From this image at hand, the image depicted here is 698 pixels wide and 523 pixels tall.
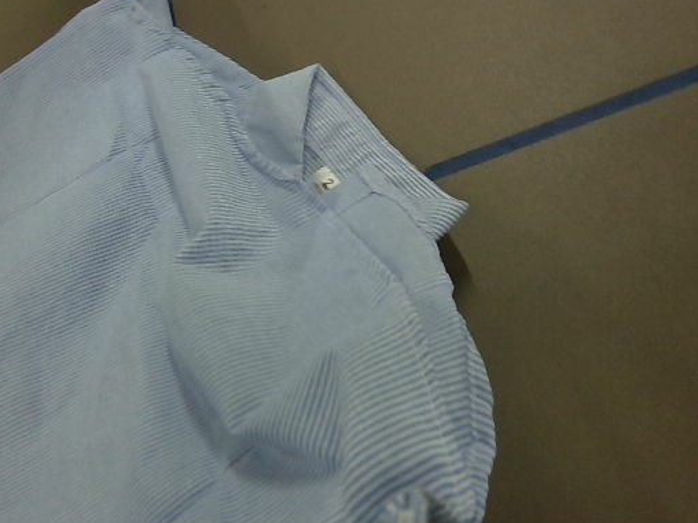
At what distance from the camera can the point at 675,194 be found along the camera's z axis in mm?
308

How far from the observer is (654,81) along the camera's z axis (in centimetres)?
33.5

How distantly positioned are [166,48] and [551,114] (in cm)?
25.0

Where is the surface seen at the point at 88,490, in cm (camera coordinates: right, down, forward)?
(-12.6, 11.1, 30.6)

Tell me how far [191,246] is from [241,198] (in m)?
0.037

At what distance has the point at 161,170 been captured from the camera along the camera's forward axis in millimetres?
368

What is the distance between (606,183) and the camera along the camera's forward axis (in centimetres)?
31.9

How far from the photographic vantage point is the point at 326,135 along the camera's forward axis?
1.162 feet

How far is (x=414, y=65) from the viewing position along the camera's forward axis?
38.5cm

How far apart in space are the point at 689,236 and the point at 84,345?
310 mm

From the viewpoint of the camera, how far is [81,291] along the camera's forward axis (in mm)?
357

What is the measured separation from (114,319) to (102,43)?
21.3cm

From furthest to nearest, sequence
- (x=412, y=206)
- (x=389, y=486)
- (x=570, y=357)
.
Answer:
(x=412, y=206) → (x=570, y=357) → (x=389, y=486)

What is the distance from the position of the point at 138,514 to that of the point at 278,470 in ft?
0.251

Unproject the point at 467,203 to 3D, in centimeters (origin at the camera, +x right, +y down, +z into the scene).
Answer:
(6.2, -3.0, 33.6)

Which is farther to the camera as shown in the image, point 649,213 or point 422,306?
point 649,213

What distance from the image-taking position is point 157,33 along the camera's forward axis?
0.429 m

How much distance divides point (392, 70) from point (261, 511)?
261mm

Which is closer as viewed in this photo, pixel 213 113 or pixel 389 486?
pixel 389 486

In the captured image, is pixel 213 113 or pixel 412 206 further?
pixel 213 113

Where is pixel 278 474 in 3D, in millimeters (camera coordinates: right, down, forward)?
(-30, 90, 270)

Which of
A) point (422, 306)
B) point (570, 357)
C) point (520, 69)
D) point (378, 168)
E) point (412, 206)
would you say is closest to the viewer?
point (422, 306)

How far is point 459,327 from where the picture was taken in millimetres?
260
